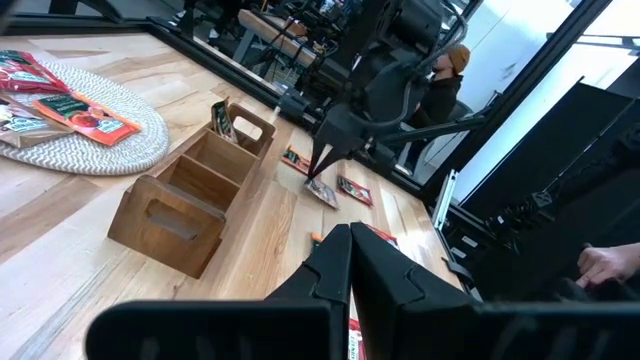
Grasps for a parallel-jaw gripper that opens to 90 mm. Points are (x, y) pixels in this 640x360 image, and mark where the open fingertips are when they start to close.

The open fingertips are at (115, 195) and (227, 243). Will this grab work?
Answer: Yes

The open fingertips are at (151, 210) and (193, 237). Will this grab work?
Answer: No

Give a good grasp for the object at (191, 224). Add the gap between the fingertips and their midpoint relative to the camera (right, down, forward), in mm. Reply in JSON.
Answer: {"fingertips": [[108, 203], [226, 245]], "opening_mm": 90, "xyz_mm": [-116, 32, 247]}

